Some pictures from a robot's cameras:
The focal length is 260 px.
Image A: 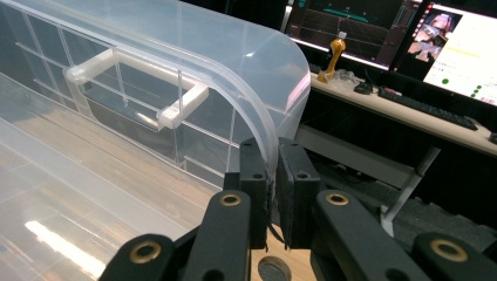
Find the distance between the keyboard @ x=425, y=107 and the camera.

3.8 ft

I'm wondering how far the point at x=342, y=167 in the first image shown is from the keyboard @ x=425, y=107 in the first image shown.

3.0 ft

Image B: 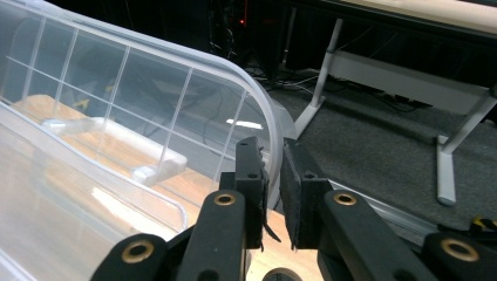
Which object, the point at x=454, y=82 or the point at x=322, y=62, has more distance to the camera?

the point at x=322, y=62

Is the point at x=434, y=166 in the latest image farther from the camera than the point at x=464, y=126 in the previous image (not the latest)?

yes

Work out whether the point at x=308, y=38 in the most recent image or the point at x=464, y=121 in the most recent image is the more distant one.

the point at x=308, y=38 in the most recent image

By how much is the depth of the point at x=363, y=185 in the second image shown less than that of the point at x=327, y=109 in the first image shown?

1.7 ft

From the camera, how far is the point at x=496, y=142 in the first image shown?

3.2 ft

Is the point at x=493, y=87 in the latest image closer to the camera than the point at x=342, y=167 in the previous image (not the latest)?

yes

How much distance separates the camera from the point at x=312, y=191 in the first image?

0.3 ft

